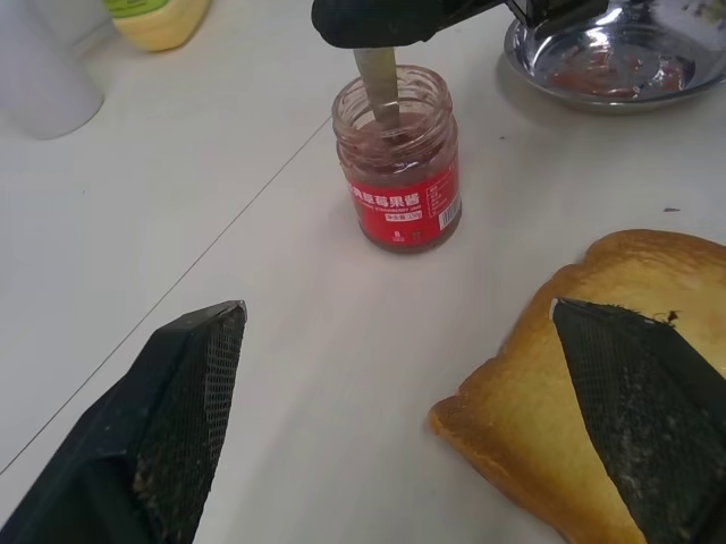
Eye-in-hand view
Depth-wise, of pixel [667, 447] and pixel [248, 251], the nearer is pixel [667, 447].
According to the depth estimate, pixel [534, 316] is seven inches from the camera.
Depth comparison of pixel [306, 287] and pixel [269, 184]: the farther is pixel [269, 184].
